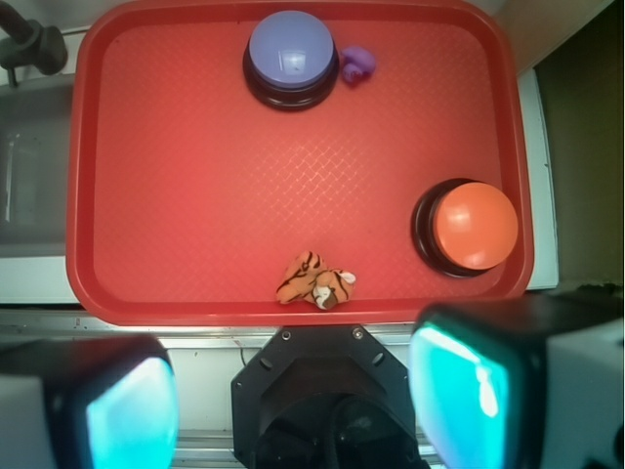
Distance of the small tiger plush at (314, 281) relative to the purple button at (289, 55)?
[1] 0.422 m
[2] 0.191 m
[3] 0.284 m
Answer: [2]
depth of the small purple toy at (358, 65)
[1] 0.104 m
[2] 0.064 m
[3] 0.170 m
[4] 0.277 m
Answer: [4]
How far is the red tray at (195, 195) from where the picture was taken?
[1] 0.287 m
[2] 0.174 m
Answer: [1]
